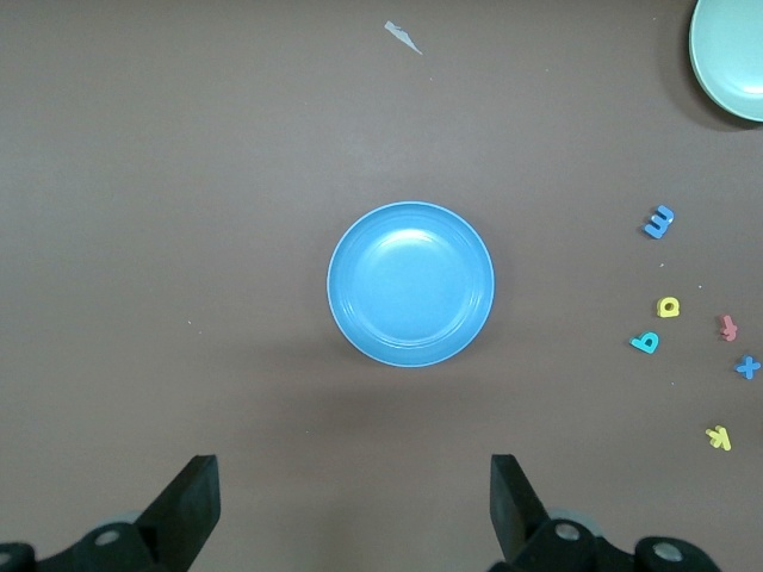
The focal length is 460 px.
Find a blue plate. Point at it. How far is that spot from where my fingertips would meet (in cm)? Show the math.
Where the fingertips would meet: at (356, 465), depth ≈ 16.4 cm
Blue plate: at (411, 283), depth ≈ 56.5 cm
Forward = object depth - fingertip depth = 56.5 - 16.4 = 40.1 cm
Right of the fingertips ≈ 4.3 cm
Down from the fingertips ≈ -7.2 cm
Total distance = √(forward² + right² + down²) = √(40.1² + 4.3² + (-7.2)²) = 41.0 cm
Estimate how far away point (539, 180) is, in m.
0.557
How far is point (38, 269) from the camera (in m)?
0.566
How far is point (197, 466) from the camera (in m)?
0.139
